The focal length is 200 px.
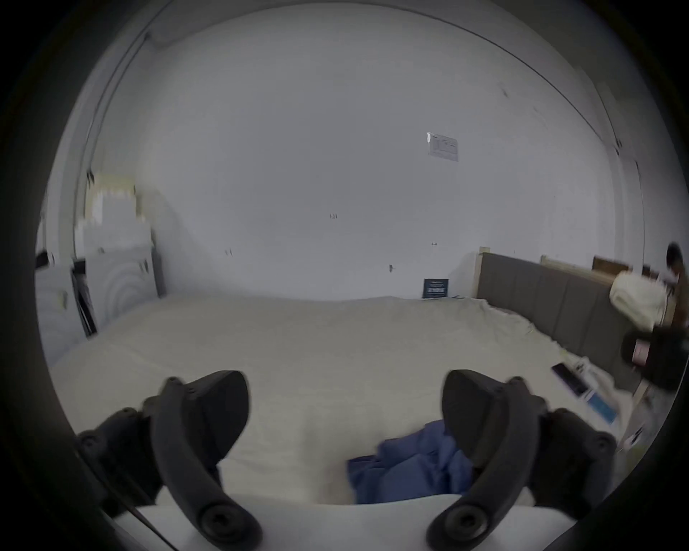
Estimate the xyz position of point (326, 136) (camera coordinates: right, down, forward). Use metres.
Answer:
(-0.109, -0.796, 0.979)

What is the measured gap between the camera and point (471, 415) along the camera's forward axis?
2.38 inches

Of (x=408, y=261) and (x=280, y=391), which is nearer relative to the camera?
(x=280, y=391)

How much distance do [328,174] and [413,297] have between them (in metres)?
0.891

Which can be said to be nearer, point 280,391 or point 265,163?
point 280,391

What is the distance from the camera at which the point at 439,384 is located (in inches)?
17.90

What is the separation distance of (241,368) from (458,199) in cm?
138.2

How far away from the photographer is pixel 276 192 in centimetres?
104.4

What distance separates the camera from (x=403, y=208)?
1.096 metres

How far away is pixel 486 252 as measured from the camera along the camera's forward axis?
1.056 m

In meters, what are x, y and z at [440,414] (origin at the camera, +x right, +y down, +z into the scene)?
(0.215, 0.313, 0.358)

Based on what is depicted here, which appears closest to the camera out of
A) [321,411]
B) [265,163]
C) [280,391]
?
[321,411]

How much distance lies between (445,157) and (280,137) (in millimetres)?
1005

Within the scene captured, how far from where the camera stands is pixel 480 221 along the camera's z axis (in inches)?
44.20

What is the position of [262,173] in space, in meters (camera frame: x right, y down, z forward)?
(-0.472, -0.591, 1.012)

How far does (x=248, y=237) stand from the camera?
1.093 m

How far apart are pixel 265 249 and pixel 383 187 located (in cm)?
76.3

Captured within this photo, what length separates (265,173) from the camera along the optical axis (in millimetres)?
1014

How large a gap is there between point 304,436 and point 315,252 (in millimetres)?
934

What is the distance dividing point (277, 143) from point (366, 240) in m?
0.778

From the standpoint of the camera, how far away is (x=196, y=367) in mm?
456

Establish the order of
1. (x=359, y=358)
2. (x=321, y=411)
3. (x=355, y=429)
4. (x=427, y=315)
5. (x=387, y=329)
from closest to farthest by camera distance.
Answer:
(x=355, y=429), (x=321, y=411), (x=359, y=358), (x=387, y=329), (x=427, y=315)

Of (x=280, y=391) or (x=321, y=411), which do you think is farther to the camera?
(x=280, y=391)
